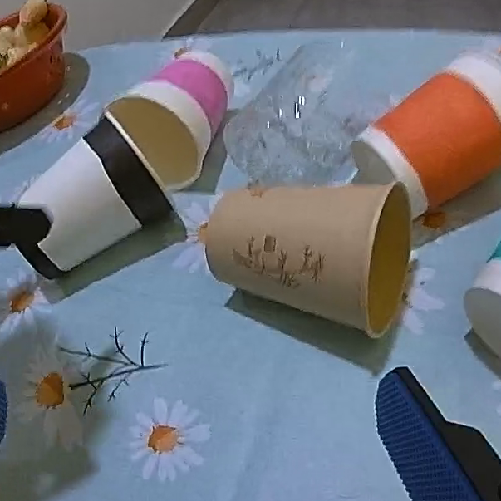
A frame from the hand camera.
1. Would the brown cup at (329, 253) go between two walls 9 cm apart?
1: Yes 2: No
1
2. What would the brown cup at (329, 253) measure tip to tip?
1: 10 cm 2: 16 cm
1
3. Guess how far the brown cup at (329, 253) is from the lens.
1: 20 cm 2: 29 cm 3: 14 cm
1
